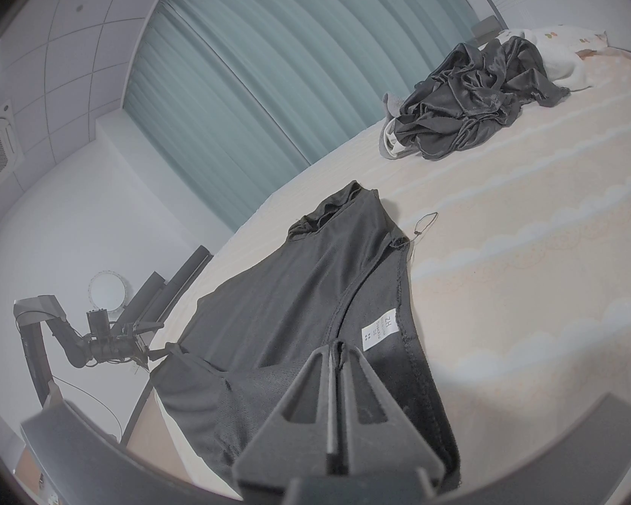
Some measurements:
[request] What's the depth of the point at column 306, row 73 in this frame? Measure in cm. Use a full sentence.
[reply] The point at column 306, row 73 has a depth from the camera of 114.1 centimetres.
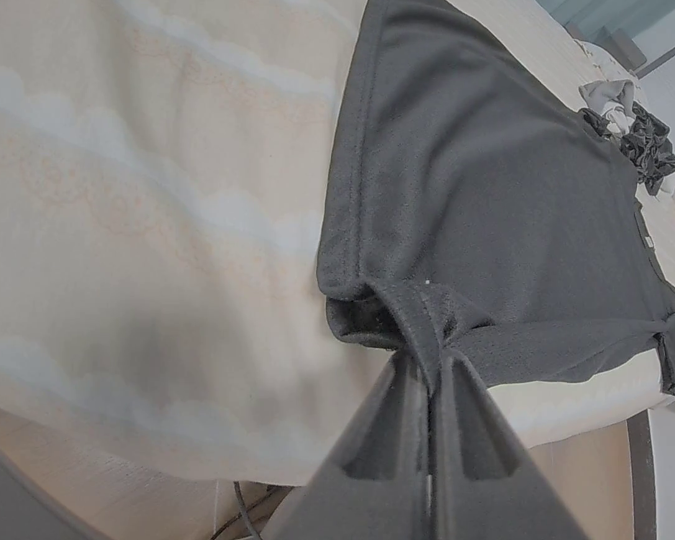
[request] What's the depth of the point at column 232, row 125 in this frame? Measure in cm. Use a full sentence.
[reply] The point at column 232, row 125 has a depth from the camera of 12.7 centimetres.
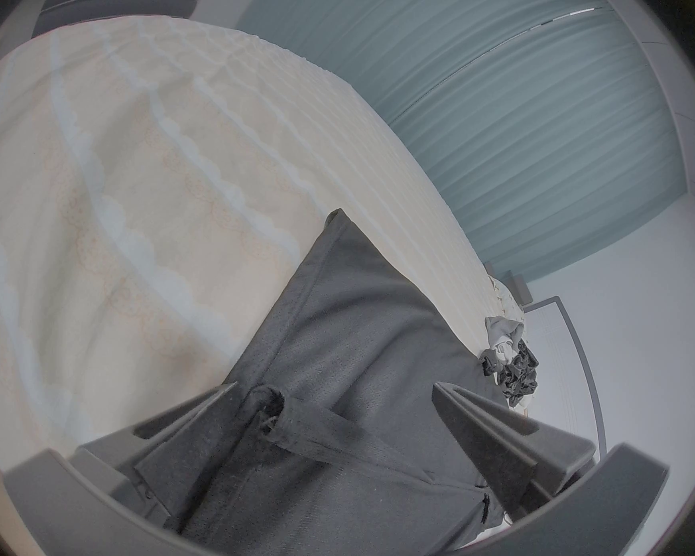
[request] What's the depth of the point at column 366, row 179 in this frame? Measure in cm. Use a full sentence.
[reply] The point at column 366, row 179 has a depth from the camera of 33.2 centimetres.
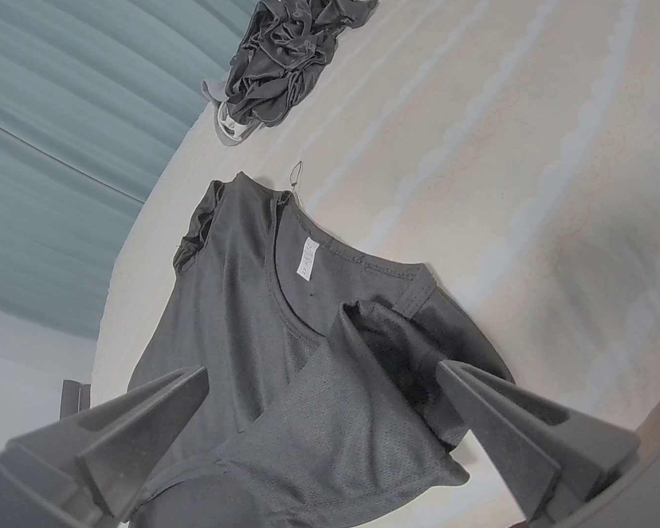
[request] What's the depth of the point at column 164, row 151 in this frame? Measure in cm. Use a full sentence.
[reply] The point at column 164, row 151 has a depth from the camera of 129.3 centimetres.
